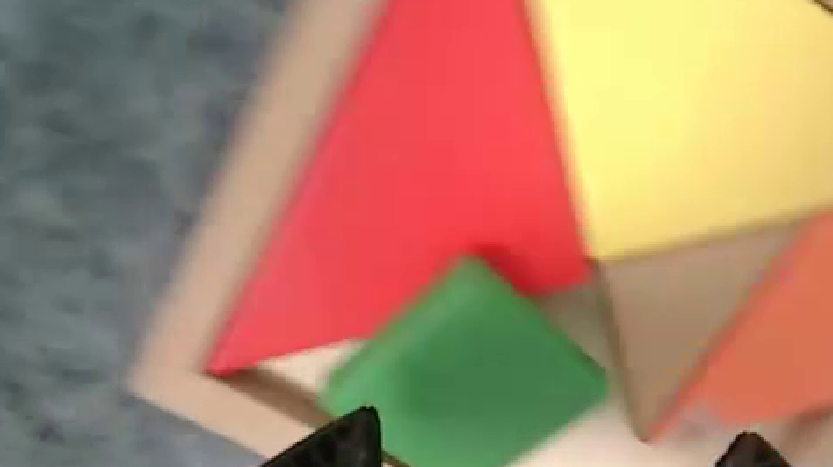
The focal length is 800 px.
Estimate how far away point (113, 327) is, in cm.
15.1
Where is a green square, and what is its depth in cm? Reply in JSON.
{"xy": [471, 376], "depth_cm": 14.2}
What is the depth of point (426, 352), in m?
0.140
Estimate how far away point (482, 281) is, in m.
0.136
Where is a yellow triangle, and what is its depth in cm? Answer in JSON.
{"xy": [721, 104], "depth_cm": 13.0}
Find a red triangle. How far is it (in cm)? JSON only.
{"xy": [433, 169], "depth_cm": 13.8}
